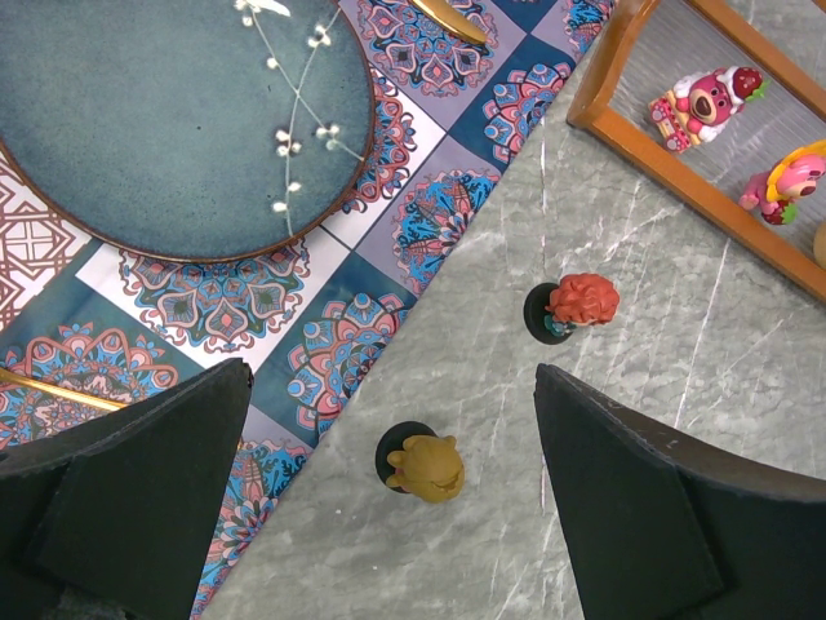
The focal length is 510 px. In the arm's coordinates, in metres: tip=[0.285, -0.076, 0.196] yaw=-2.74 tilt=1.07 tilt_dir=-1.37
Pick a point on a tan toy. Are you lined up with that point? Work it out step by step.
Tan toy: at (420, 464)
Where the gripper would land if it went straight down: (308, 381)
Error right in the image ≈ 0.059 m
Error up in the image ≈ -0.048 m
Image right, in the arm's axes = (cos(yaw), sin(yaw)) = (cos(-2.74), sin(-2.74)) = (-0.920, -0.391)
Image up, in the arm's axes = (-sin(yaw), cos(yaw)) = (0.391, -0.920)
Move = error right × image right + error up × image up = 0.059 × (-0.920, -0.391) + (-0.048) × (0.391, -0.920) = (-0.073, 0.021) m
Goal = tip + move = (0.285, -0.076) + (-0.073, 0.021) = (0.212, -0.055) m
Length of the move = √((-0.073)² + 0.021²) = 0.076 m
Lined up (within 0.02 m)? 0.076 ≥ 0.02, so no
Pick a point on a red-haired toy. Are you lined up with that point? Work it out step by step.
Red-haired toy: at (584, 300)
Where the gripper would land if it went straight down: (308, 381)
Error right in the image ≈ 0.170 m
Error up in the image ≈ 0.054 m
Image right, in the arm's axes = (cos(yaw), sin(yaw)) = (cos(-2.74), sin(-2.74)) = (-0.920, -0.391)
Image up, in the arm's axes = (-sin(yaw), cos(yaw)) = (0.391, -0.920)
Move = error right × image right + error up × image up = 0.170 × (-0.920, -0.391) + 0.054 × (0.391, -0.920) = (-0.135, -0.116) m
Goal = tip + move = (0.285, -0.076) + (-0.135, -0.116) = (0.150, -0.192) m
Length of the move = √((-0.135)² + (-0.116)²) = 0.178 m
Lined up (within 0.02 m)? 0.178 ≥ 0.02, so no
